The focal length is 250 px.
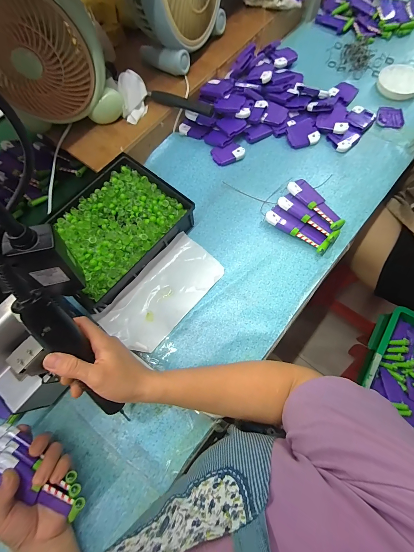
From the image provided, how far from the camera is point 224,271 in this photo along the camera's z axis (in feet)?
1.456

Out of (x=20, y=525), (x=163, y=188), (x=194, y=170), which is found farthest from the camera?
(x=194, y=170)

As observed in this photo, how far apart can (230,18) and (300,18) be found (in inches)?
8.27

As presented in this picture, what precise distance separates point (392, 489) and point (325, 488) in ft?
0.132

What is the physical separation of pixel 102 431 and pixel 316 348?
1.067 meters

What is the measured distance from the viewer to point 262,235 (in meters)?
0.464

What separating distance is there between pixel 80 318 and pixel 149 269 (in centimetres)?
15.7

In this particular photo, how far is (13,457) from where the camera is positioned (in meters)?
0.302

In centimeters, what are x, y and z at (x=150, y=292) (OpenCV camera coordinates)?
(-10.0, 2.9, 43.7)

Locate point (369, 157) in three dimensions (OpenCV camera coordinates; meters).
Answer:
(0.334, -0.245, 0.509)

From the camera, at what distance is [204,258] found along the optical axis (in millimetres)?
452

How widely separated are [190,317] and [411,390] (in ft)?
1.827

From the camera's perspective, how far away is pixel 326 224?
44.6 centimetres

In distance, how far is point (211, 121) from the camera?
1.726ft

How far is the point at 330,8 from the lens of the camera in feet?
2.204

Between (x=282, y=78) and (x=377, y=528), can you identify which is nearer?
(x=377, y=528)

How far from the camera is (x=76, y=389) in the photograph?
0.308 m

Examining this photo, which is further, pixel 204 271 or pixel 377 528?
pixel 204 271

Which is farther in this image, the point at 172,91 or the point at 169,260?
the point at 172,91

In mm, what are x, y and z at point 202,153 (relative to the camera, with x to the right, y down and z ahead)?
(-9, -266, 536)

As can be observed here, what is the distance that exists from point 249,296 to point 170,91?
0.461m

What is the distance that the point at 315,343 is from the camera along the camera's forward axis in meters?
1.187

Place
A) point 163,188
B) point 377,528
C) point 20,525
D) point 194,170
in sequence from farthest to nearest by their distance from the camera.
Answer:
point 194,170
point 163,188
point 20,525
point 377,528
